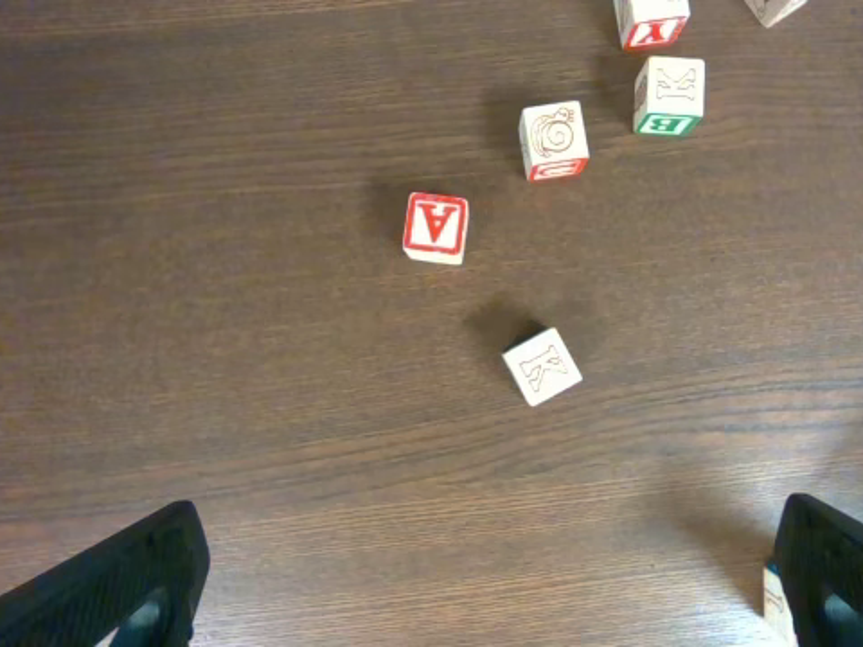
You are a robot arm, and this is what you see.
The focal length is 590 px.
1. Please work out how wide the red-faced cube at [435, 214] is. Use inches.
Roughly 1.2 in
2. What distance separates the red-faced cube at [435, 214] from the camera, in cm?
Roughly 29.7 cm
